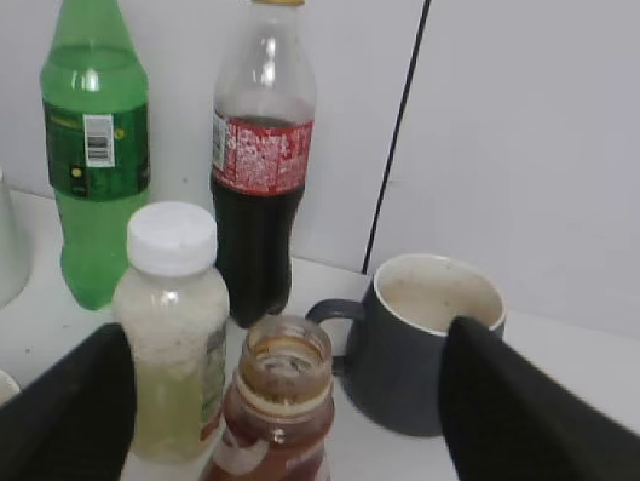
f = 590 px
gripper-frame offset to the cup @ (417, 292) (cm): 8.4 to the right, 11.1 down, 23.1 forward
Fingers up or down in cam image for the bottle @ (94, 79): up
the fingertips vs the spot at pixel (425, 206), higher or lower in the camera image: lower
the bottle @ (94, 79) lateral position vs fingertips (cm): 10.5 to the left
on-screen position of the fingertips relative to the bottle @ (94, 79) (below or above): below
